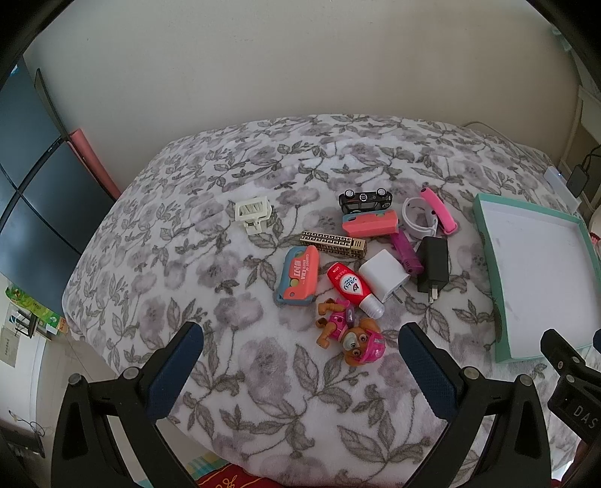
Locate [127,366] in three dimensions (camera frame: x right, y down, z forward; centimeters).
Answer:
(-26.8, 16.9, 25.4)

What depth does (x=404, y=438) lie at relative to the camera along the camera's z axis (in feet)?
0.510

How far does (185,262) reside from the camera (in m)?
0.337

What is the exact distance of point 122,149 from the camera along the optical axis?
2.767 ft

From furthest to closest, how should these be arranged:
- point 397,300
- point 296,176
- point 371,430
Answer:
point 296,176 → point 397,300 → point 371,430

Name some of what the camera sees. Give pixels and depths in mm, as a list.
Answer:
- black charger (433, 267): 208 mm
- toy pup (351, 336): 199 mm

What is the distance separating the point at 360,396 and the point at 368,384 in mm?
14

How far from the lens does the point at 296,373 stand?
218 mm

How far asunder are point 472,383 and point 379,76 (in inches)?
24.31

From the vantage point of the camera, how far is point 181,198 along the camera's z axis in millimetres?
449

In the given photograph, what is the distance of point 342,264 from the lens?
0.259 metres

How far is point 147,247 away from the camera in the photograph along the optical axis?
0.387 m

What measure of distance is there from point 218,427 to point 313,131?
0.569 m

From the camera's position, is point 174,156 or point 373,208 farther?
point 174,156

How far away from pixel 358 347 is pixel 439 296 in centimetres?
11.7

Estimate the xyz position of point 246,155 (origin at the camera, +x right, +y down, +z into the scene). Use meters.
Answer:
(-0.119, -0.230, 0.476)

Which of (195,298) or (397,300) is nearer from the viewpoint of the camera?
(397,300)

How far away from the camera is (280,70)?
462 millimetres
